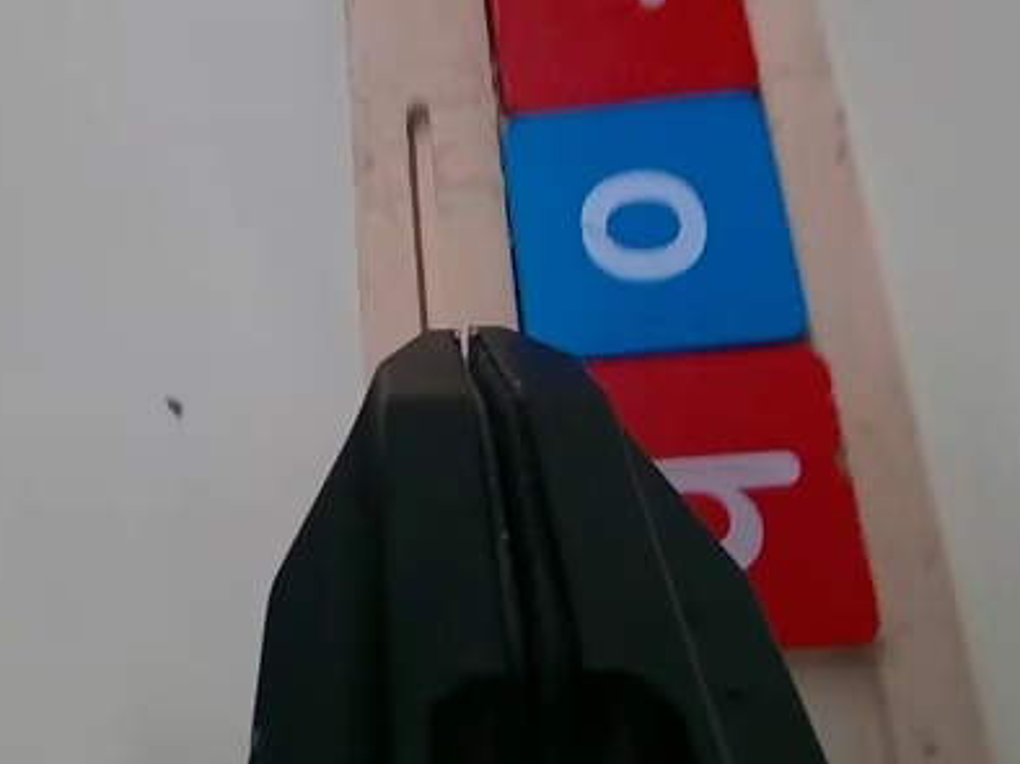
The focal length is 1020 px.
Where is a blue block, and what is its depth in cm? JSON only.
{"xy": [653, 244], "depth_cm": 11.2}
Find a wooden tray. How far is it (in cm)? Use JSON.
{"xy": [897, 708], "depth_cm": 10.0}
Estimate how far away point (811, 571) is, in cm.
10.1
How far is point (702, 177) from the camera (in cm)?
11.4
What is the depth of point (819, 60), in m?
0.123
